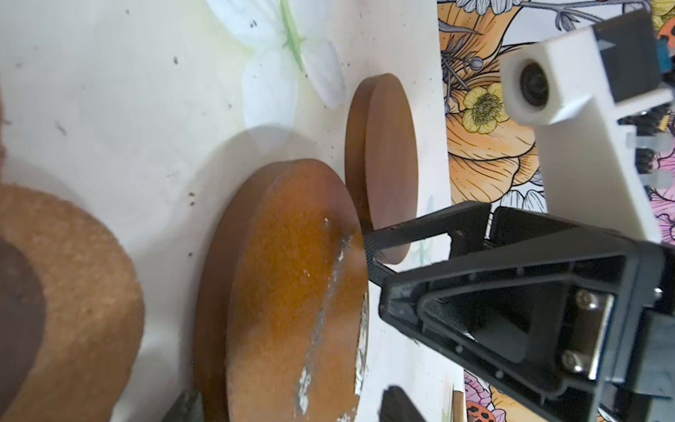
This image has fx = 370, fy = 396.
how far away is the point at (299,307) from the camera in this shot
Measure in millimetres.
132 millimetres
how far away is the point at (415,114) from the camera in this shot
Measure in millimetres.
331 millimetres
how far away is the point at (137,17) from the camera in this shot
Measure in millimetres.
85 millimetres
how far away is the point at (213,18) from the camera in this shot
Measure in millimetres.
108 millimetres
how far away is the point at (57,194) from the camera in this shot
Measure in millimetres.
69 millimetres
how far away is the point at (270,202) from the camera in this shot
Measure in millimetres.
118 millimetres
